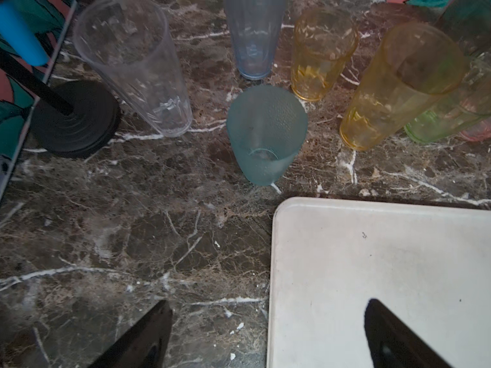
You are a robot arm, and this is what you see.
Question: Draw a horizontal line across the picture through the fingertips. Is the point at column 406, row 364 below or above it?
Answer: below

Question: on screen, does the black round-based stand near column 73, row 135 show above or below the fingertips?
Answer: above

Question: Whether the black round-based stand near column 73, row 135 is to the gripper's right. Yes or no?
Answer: no

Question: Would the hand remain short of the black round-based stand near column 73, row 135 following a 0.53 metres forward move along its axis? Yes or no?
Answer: no

